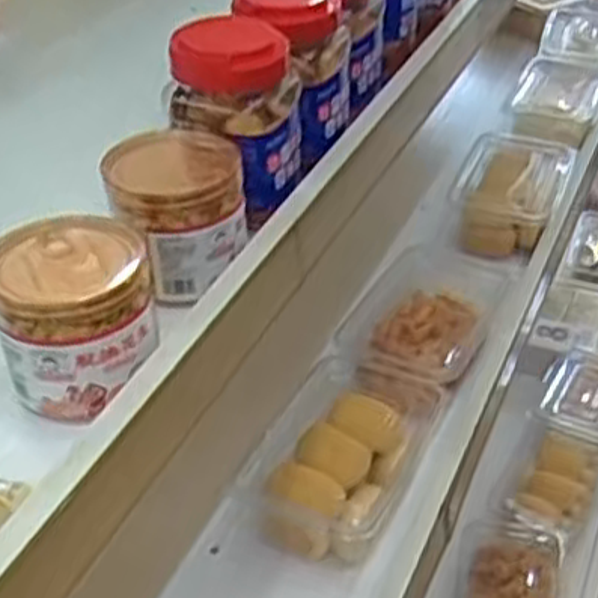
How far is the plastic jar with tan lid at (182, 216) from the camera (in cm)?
74.1
